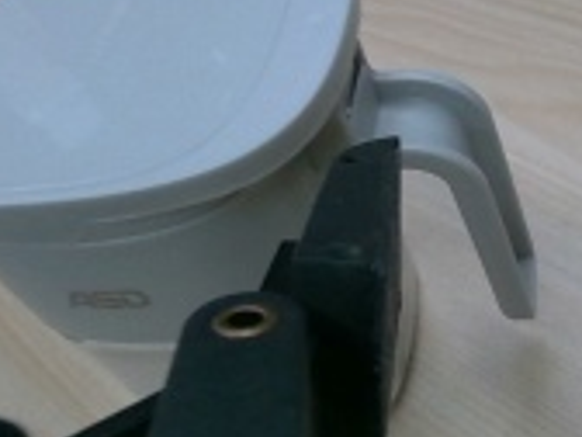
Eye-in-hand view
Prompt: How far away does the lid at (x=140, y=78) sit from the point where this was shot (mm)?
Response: 144mm

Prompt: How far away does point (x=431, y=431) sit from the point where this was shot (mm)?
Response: 202mm

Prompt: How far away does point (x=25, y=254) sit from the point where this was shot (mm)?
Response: 146mm

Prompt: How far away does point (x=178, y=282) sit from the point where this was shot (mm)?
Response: 145mm

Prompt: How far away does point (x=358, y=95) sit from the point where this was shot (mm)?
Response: 143mm

